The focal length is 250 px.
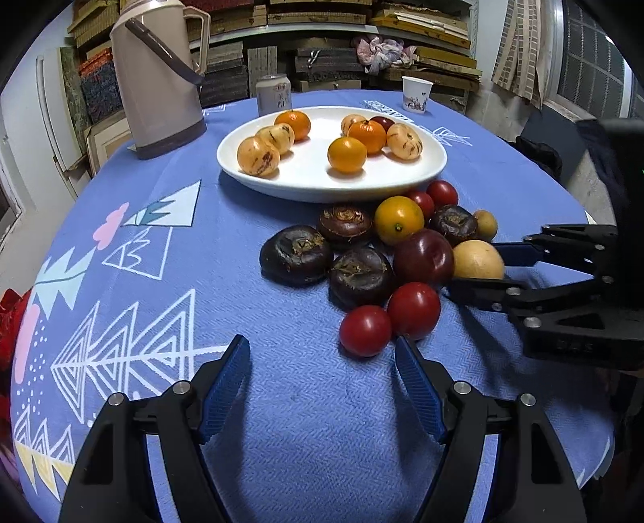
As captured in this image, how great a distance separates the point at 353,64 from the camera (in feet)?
3.347

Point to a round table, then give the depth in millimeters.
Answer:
(169, 225), 208 millimeters

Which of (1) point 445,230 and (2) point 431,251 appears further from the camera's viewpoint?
(1) point 445,230

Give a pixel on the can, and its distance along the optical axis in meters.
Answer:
(273, 94), 0.347 meters

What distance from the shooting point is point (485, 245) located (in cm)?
14.4

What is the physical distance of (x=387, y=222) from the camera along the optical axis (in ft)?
0.531

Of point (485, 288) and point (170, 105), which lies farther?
point (170, 105)

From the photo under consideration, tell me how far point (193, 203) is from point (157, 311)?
0.426 feet

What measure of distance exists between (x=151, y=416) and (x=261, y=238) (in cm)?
15.3

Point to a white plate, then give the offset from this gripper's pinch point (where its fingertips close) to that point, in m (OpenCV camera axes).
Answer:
(314, 177), offset (-0.008, -0.132, 0.104)

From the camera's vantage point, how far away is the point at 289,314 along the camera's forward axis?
0.148 m

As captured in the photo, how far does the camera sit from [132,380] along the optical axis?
0.114 meters

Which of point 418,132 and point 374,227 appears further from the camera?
point 418,132

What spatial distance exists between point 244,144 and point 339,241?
5.38 inches

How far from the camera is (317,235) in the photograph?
0.548 ft

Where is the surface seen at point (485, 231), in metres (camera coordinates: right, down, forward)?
(0.138, -0.036, 0.176)

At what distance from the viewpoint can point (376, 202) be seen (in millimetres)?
206

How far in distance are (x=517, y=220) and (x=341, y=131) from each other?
264 millimetres

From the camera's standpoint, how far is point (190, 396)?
68 millimetres

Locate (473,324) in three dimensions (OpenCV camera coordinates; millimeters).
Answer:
(99, 33, 140)
